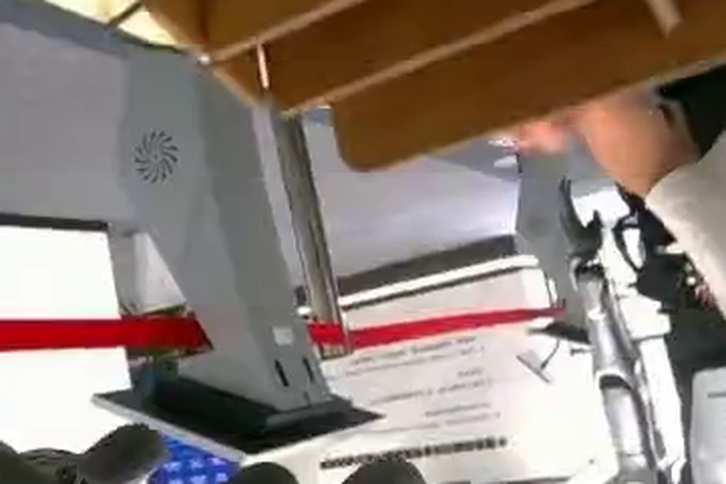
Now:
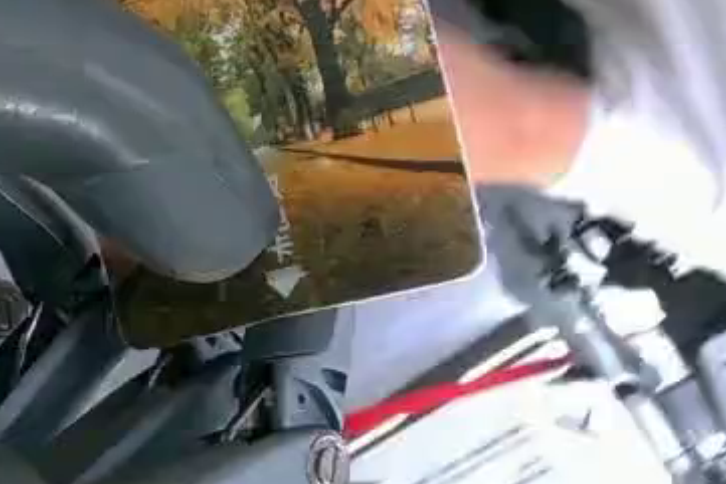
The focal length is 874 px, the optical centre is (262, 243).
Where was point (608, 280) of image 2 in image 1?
[634, 286]
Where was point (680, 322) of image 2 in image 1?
[684, 345]
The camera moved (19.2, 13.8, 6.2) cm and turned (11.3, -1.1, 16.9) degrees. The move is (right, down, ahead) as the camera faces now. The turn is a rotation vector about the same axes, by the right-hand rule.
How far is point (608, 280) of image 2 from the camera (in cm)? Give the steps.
In image 1: (634, 286)
Lens distortion: small
Without the rotation = (634, 286) rotated by (-11.3, 1.1, -16.9) degrees = (682, 344)
Disparity in x = 682 − 608 = 74 px
Pixels from centre = 682 − 262 = 420 px
Depth = (focal length × move right − pixels from centre × move ahead) ÷ disparity = (874 × 19.2 − 420 × 6.2) ÷ 74 = (16780.8 − 2604) ÷ 74 = 14176.8 ÷ 74 = 191.6 cm
